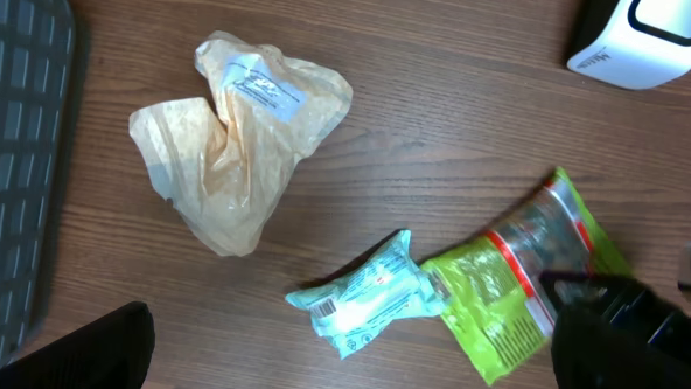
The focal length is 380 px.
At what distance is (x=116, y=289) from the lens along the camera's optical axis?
370 millimetres

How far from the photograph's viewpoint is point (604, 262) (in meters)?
0.376

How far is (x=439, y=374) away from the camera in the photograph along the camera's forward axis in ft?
1.291

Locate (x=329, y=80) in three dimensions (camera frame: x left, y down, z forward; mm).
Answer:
(14, -102, 336)

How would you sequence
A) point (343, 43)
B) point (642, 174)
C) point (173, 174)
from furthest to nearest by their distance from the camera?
point (642, 174) → point (343, 43) → point (173, 174)

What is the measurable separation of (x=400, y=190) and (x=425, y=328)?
14.4 centimetres

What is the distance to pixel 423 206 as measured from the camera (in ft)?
1.241

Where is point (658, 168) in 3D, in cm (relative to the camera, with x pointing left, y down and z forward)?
(-32.8, -2.7, 38.9)

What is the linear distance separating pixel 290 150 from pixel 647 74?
333 millimetres

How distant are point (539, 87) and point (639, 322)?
22.7 cm

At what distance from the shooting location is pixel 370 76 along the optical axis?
1.201ft

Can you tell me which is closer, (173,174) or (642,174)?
(173,174)

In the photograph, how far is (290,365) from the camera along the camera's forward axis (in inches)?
15.14

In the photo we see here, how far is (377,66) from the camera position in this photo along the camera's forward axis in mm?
366

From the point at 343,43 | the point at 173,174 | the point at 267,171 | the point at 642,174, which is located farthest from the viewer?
the point at 642,174

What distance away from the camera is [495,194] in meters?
0.381

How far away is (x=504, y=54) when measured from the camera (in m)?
0.371

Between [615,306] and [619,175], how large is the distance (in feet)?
0.563

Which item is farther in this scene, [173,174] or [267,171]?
[267,171]

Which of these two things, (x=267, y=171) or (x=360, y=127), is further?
(x=360, y=127)

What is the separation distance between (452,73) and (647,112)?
0.690 feet

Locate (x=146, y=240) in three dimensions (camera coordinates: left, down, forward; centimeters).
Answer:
(19.3, 4.4, 36.7)

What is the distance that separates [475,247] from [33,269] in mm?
406
